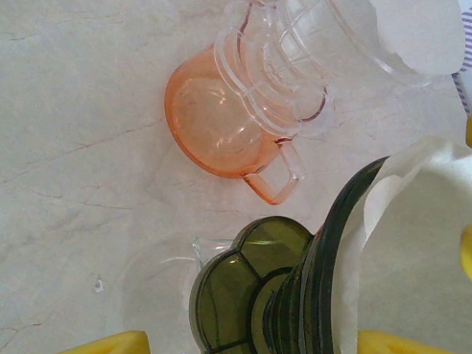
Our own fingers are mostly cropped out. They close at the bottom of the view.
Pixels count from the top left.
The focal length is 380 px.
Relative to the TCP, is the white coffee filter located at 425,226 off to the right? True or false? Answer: true
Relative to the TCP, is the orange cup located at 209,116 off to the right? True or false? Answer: false
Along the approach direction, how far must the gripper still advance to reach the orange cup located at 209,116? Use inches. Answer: That'd be 9.3 inches.
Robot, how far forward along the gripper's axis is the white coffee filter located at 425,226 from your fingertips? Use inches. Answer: It's 1.8 inches.
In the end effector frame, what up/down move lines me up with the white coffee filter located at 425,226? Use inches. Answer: Jog 0.4 inches up.
